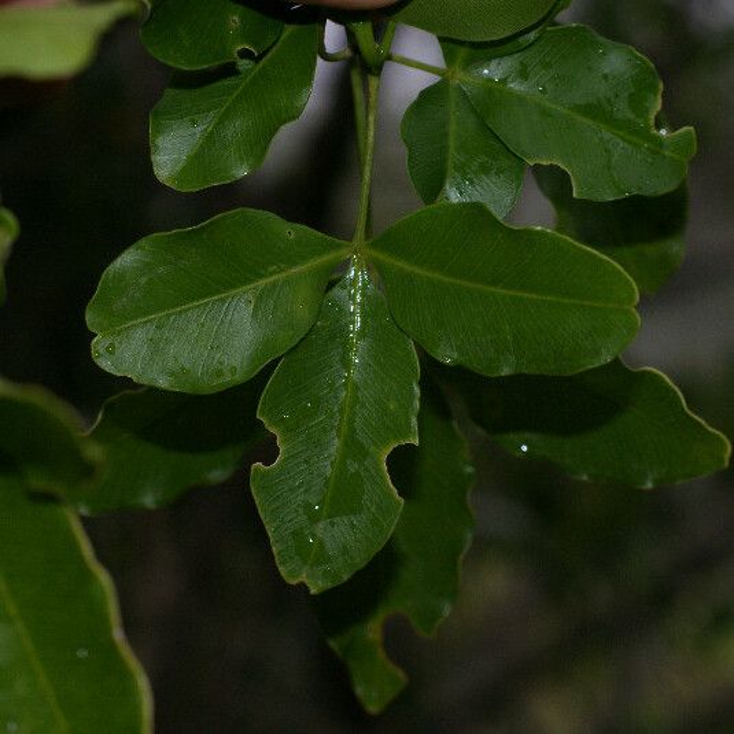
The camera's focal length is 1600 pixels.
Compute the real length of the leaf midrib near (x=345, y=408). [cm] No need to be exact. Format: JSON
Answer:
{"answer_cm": 6}
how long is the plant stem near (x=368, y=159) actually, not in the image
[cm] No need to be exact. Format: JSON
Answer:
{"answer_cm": 4}
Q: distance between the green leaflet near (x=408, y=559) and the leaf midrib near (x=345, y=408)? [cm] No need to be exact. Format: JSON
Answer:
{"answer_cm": 5}
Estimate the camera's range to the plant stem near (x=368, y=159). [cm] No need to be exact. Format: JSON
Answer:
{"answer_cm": 32}
